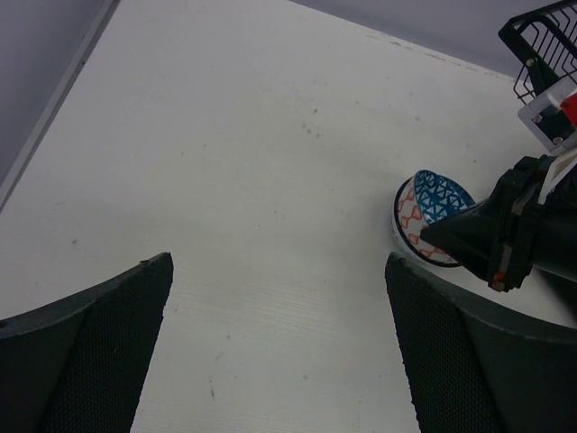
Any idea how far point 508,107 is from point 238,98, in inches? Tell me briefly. Taking depth into account, point 508,107 and point 238,98 are 17.9 inches apart.
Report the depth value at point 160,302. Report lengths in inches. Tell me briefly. The estimated depth of point 160,302 from the camera is 5.1 inches.
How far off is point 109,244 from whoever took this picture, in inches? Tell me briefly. Point 109,244 lies at roughly 14.8 inches from the camera.
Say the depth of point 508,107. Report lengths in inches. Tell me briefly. In this image, the depth of point 508,107 is roughly 23.3 inches.
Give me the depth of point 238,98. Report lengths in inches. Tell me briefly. Point 238,98 lies at roughly 18.9 inches from the camera.
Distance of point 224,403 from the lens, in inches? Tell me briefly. Point 224,403 lies at roughly 13.7 inches from the camera.
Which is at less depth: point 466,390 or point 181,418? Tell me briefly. Of point 466,390 and point 181,418, the lower depth value goes to point 466,390.
